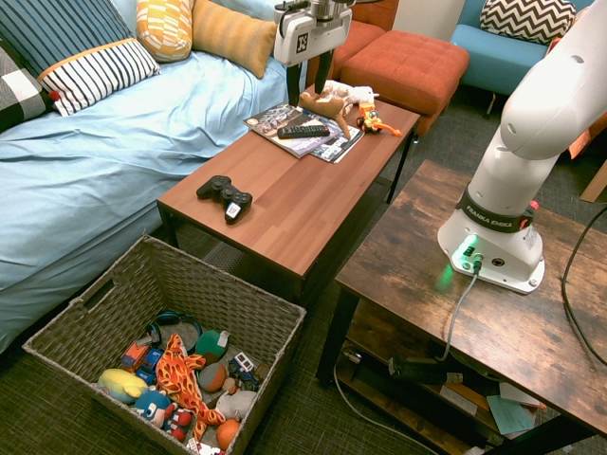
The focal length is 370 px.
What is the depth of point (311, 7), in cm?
63.2
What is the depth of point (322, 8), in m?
0.63
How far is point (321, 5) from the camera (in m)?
0.63
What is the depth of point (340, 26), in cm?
72.8
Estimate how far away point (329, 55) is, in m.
0.76
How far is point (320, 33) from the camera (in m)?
0.69
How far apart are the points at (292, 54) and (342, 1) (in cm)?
14.2
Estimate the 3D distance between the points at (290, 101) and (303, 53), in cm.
10.9
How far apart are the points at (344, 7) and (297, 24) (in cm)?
11.9
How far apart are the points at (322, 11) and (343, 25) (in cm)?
11.5
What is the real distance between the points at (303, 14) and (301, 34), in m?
0.03
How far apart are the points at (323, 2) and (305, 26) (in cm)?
4.6
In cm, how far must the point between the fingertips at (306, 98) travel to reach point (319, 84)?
4.3
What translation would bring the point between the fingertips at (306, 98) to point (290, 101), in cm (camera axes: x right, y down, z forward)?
-3.3, 1.9, -3.1
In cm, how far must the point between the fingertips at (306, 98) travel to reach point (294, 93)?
6.1
